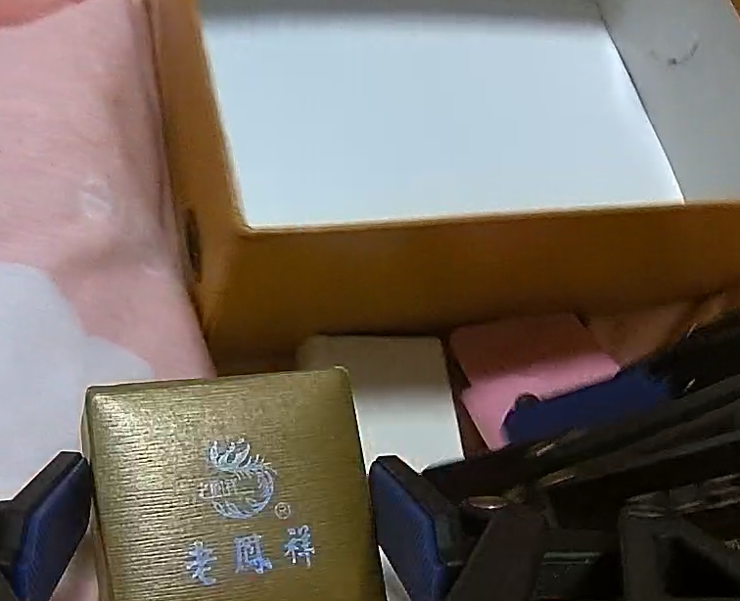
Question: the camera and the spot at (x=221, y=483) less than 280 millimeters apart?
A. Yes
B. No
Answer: A.

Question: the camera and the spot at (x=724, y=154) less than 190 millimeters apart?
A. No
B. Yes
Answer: A.

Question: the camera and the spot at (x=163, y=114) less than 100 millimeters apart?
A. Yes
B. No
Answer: B.

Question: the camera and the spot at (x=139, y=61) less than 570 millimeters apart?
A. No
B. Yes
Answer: B.

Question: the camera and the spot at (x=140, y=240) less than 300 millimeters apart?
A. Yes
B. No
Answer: A.

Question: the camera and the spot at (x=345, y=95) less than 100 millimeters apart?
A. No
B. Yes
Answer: A.

